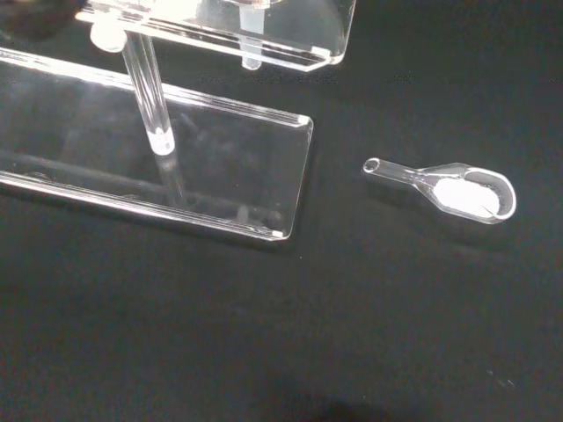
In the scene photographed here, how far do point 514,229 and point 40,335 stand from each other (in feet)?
1.047

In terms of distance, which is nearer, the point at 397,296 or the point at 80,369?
the point at 80,369

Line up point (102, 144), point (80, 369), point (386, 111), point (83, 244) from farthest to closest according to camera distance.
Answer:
point (386, 111)
point (102, 144)
point (83, 244)
point (80, 369)

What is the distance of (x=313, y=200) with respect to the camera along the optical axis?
0.375 meters

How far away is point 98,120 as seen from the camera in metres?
0.379

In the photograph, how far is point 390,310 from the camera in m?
0.353

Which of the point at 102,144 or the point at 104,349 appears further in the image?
the point at 102,144

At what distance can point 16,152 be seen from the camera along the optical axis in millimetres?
366

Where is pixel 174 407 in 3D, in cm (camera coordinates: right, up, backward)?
(-6.5, -11.6, -32.0)

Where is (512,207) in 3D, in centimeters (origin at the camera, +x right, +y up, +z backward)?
(15.7, 0.3, -37.2)

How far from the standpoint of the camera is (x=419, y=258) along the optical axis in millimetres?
367

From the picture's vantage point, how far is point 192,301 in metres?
0.343

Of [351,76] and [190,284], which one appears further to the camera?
[351,76]

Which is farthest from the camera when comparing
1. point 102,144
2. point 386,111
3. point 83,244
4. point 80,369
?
point 386,111

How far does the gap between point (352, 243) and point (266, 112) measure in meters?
0.115

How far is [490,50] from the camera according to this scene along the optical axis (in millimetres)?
434

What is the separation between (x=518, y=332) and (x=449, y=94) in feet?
0.599

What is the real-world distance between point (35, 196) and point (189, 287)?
119 mm

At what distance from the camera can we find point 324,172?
383 mm

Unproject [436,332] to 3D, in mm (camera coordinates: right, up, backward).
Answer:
(99, -79, -350)

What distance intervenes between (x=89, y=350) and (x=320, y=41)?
23.5 centimetres

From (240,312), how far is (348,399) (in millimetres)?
85

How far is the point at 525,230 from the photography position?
1.253 ft
